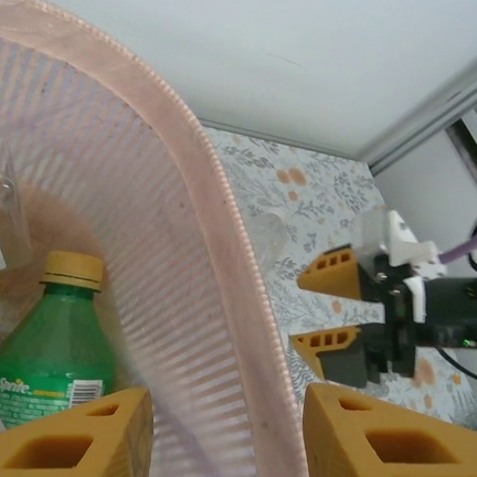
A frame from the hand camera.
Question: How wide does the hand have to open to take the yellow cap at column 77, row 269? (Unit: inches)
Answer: Probably around 0.6 inches.

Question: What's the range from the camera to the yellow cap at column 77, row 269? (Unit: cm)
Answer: About 22.7 centimeters.

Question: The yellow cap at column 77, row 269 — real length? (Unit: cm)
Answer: Best guess, 2.9 centimeters.

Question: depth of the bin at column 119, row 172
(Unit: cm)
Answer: 21.7 centimeters from the camera.

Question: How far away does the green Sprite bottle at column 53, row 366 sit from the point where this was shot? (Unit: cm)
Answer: Around 20.6 centimeters.

